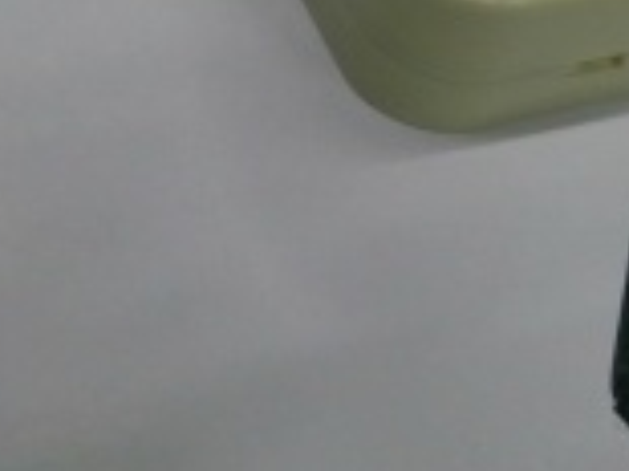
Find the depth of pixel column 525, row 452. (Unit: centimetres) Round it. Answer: 14
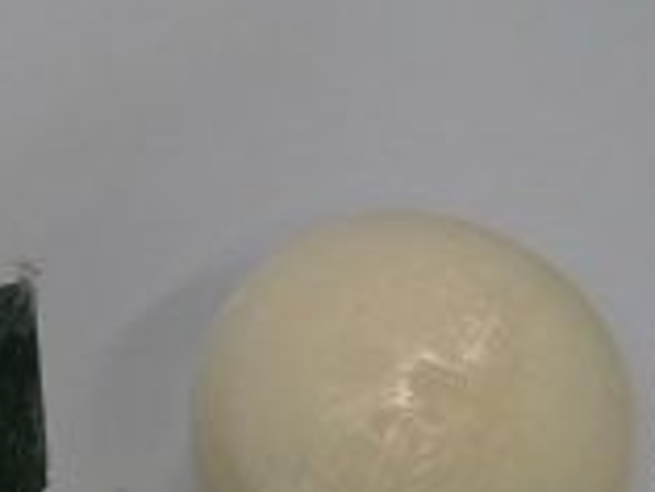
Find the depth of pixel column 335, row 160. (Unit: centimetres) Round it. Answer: 20
